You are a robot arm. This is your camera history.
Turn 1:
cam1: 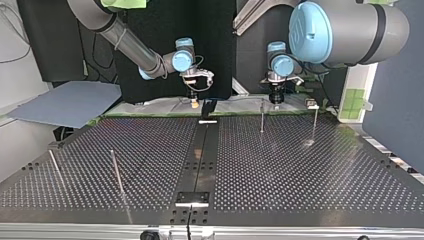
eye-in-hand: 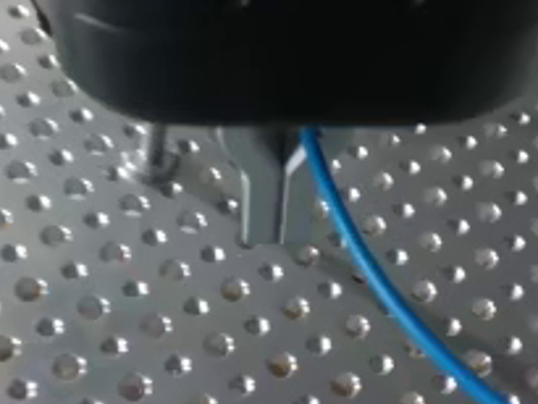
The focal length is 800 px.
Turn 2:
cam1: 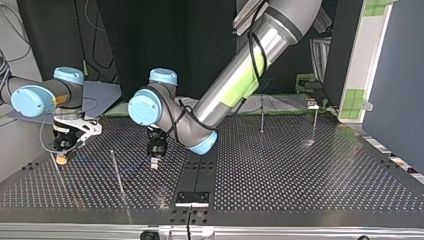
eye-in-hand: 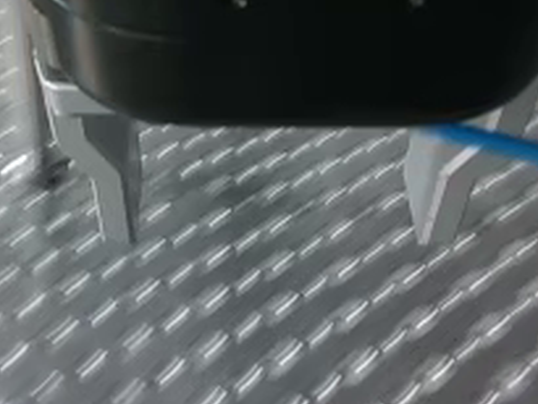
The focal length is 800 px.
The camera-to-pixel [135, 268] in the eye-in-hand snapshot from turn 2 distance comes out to 23.5 cm.
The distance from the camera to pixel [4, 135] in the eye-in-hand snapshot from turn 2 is 28.7 cm.
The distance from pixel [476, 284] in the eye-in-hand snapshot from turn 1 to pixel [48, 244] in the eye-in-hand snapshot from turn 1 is 14.3 cm.
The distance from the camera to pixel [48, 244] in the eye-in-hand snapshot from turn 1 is 25.2 cm.
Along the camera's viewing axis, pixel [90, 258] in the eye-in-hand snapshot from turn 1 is 25.2 cm out.
